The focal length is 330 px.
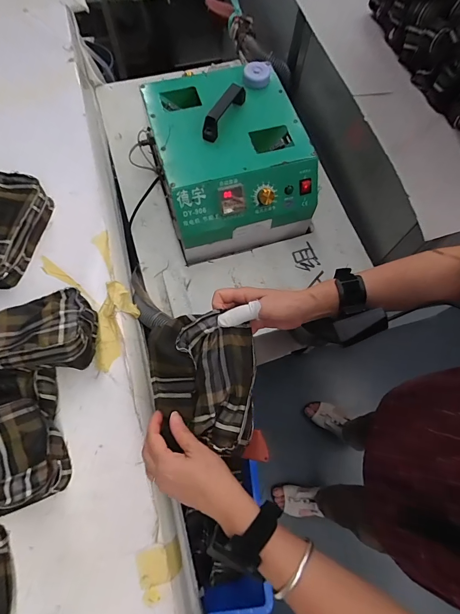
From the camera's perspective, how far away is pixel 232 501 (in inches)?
13.84

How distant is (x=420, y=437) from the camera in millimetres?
556

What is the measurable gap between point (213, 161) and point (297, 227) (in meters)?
0.264

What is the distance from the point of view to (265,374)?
4.440 feet

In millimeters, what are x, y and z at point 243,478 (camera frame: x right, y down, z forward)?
(41, 506, 975)

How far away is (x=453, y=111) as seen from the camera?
629 mm

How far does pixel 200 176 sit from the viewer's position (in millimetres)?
642

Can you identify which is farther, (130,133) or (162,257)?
(130,133)

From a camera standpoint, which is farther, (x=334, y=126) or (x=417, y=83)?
(x=334, y=126)

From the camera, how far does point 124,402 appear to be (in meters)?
0.514

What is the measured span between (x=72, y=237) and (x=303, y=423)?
1042 millimetres

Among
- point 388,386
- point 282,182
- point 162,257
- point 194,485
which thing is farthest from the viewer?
point 388,386

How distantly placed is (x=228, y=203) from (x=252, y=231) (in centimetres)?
10.2

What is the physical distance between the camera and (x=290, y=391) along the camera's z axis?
132.7cm

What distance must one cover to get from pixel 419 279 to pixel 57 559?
2.020 ft

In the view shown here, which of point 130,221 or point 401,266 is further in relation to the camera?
point 130,221

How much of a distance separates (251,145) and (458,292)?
1.532 ft

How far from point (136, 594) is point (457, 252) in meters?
0.614

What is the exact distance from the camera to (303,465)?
1.207m

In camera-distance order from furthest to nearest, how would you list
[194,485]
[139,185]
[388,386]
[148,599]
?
1. [388,386]
2. [139,185]
3. [148,599]
4. [194,485]

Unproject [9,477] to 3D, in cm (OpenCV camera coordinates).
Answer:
(-28.8, 22.2, 43.0)

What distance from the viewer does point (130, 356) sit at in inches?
21.11

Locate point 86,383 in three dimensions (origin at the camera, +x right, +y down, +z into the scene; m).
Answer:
(-0.226, 0.120, 0.519)
